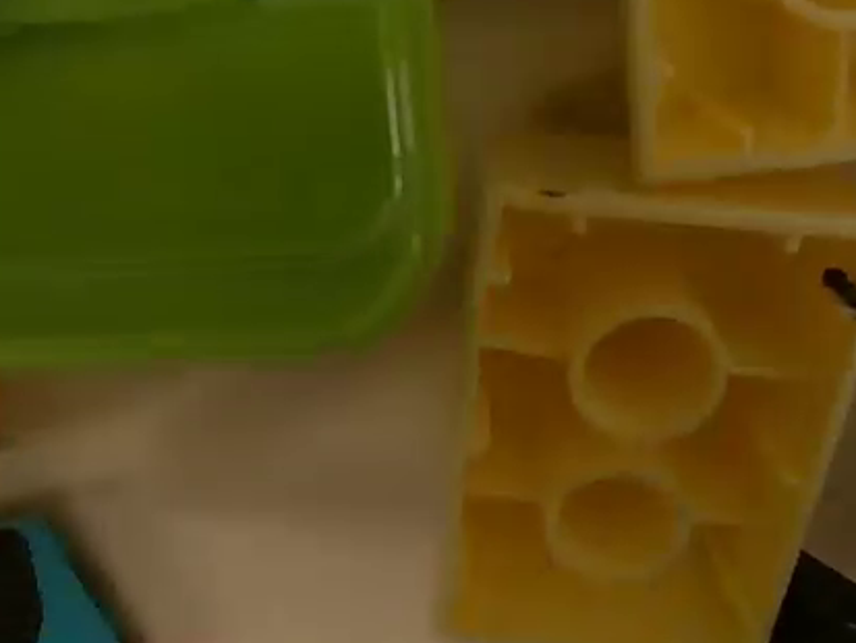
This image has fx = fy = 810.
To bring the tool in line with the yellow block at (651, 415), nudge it right.
